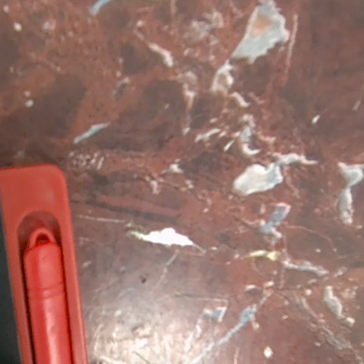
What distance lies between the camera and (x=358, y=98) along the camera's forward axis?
4.58 inches

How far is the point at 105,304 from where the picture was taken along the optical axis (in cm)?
9.1

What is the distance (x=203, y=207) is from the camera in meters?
0.101

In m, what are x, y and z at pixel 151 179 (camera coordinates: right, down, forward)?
(-0.008, 0.000, 0.093)

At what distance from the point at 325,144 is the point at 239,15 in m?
0.038

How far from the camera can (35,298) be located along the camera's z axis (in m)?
0.078

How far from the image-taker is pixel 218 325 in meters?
0.107

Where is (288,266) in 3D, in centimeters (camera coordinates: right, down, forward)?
(2.7, 2.2, 11.4)

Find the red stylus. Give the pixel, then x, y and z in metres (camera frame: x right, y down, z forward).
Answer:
[45, 331], at (-0.031, 0.032, 0.079)

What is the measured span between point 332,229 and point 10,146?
8.8cm

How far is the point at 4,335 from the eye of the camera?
0.077 m

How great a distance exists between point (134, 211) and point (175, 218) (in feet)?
0.036

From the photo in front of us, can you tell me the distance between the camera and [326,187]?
0.116 metres

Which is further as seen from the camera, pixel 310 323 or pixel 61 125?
pixel 310 323

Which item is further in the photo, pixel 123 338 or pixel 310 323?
pixel 310 323

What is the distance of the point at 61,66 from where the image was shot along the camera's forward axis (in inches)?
3.17

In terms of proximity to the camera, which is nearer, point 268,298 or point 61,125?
point 61,125

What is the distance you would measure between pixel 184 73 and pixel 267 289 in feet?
0.192
